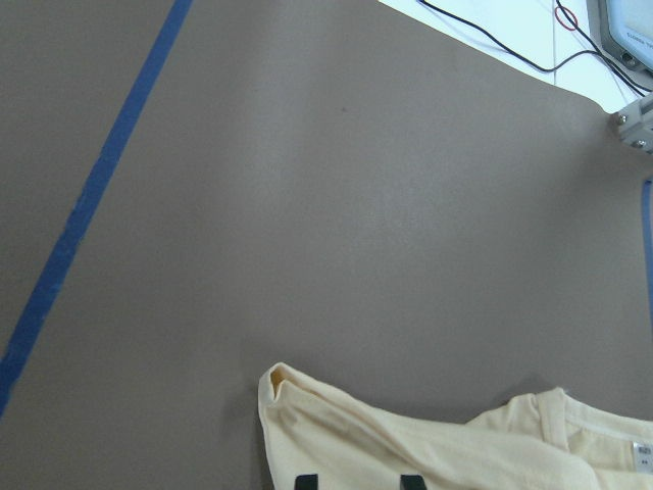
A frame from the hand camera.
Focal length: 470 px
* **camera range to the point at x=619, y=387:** 32.7 cm
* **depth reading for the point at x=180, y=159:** 26.8 cm
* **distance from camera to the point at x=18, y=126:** 24.2 cm
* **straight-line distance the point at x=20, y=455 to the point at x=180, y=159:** 16.0 cm
